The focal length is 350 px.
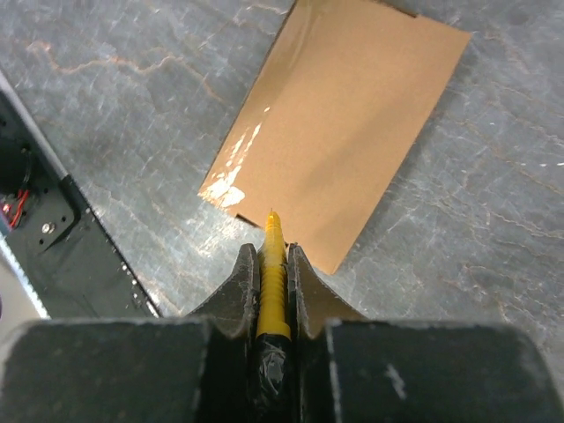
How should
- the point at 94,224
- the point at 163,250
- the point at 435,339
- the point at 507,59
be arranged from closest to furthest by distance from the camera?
the point at 435,339 < the point at 507,59 < the point at 163,250 < the point at 94,224

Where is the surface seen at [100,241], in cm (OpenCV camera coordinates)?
(-19.0, 3.2, 36.3)

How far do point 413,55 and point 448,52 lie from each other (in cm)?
2.3

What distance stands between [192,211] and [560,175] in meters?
0.304

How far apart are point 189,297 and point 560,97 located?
0.349 meters

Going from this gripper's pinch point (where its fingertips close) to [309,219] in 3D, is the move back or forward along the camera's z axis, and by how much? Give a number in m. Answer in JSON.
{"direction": "forward", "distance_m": 0.119}

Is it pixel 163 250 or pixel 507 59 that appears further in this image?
pixel 163 250

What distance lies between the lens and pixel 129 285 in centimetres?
35.3

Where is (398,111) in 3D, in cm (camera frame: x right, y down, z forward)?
(8.6, -7.4, 25.1)

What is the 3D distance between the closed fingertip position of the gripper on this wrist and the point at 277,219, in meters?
0.036

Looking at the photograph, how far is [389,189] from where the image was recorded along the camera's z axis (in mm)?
284

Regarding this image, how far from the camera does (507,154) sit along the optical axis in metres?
0.260

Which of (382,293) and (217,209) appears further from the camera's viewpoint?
(217,209)

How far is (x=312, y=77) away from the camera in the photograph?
26.7 cm

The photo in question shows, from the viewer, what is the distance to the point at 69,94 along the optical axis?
37.7cm

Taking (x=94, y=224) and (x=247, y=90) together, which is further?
(x=94, y=224)

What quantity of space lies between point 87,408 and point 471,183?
29.2cm

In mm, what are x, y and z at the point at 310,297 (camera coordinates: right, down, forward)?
(8, 22, 91)

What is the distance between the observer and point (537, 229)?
0.835ft

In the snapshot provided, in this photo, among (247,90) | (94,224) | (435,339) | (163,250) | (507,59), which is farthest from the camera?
(94,224)

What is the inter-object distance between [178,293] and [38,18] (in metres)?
0.353

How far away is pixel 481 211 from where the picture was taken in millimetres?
265

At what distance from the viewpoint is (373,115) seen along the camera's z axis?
256mm

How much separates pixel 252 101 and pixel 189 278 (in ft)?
0.578

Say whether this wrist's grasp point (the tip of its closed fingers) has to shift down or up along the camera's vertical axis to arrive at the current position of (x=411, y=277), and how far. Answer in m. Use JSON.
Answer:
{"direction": "down", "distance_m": 0.035}

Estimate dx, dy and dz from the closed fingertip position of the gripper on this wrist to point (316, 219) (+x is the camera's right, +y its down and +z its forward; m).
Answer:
(0.030, -0.012, 0.118)

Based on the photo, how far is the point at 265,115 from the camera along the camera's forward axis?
0.277 m
